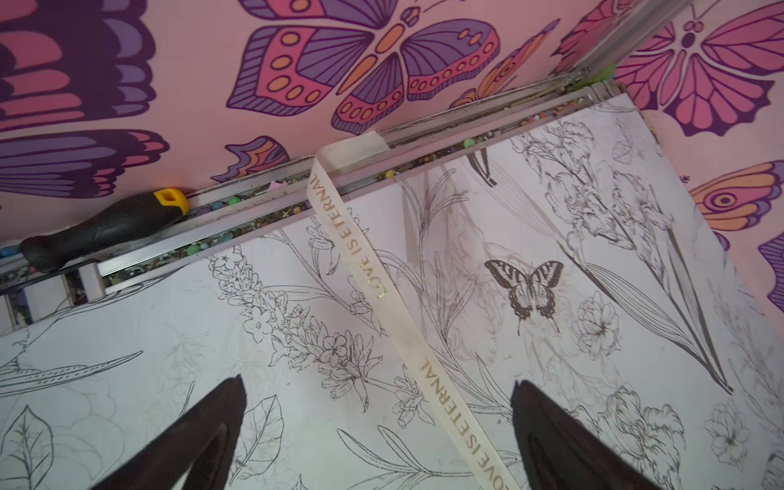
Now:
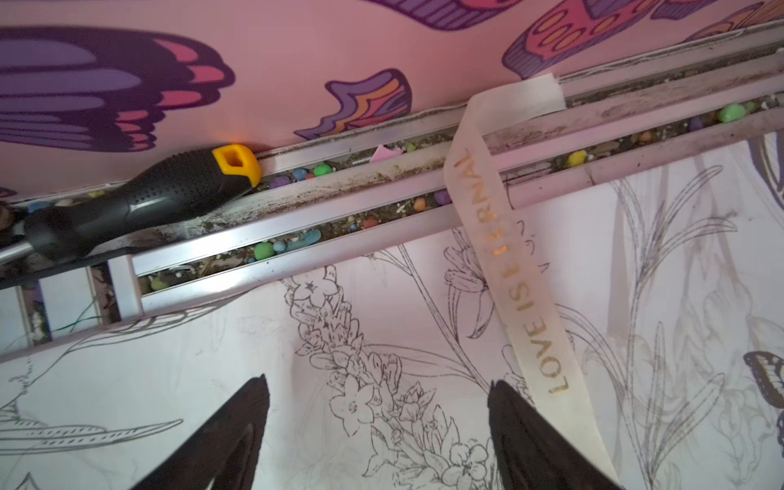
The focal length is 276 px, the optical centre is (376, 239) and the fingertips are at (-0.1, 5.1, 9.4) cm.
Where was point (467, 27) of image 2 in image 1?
[297, 114]
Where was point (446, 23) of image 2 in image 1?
[282, 112]
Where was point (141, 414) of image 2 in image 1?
[111, 351]
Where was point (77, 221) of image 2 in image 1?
[58, 242]
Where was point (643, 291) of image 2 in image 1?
[424, 237]
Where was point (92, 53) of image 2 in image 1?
[93, 140]
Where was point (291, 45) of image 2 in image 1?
[201, 129]
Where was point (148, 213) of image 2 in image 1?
[110, 233]
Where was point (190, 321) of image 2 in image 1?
[145, 289]
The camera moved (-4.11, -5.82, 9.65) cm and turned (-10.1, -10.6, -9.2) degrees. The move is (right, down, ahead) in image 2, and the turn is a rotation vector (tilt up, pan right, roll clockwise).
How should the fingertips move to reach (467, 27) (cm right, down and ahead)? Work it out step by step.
Match in image 1: (297, 114)
Lens distortion: small
Without the rotation = (297, 114) rotated by (10.1, 10.6, 9.2) degrees = (371, 47)
Disparity in x = 371 - 467 = -96 px
Pixels from centre = 371 - 376 = -5 px
Depth = (focal length × move right - pixels from centre × move ahead) / disparity = (276 × (-4.11) - (-5) × 9.65) / (-96) = (-1134.36 - (-48.25)) / (-96) = -1086.11 / (-96) = 11.3 cm
Right of the camera ≈ 3.7 cm
Down from the camera ≈ -8.2 cm
Offset = (right, down, depth) - fingertips = (3.7, -8.2, 11.3) - (-0.1, 5.1, 9.4) = (3.8, -13.3, 1.9) cm
Would the fingertips close on that exact spot? no
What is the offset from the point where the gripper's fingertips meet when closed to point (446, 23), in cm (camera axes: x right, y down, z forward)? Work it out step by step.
Match in image 1: (282, 112)
Lens distortion: small
Without the rotation = (282, 112) rotated by (10.1, 10.6, 9.2) degrees = (356, 43)
Disparity in x = 356 - 446 = -90 px
Pixels from centre = 356 - 376 = -20 px
Depth = (focal length × move right - pixels from centre × move ahead) / disparity = (276 × (-4.11) - (-20) × 9.65) / (-90) = (-1134.36 - (-193)) / (-90) = -941.36 / (-90) = 10.5 cm
Right of the camera ≈ 2.7 cm
Down from the camera ≈ -7.7 cm
Offset = (right, down, depth) - fingertips = (2.7, -7.7, 10.5) - (-0.1, 5.1, 9.4) = (2.8, -12.8, 1.1) cm
Would the fingertips close on that exact spot? no
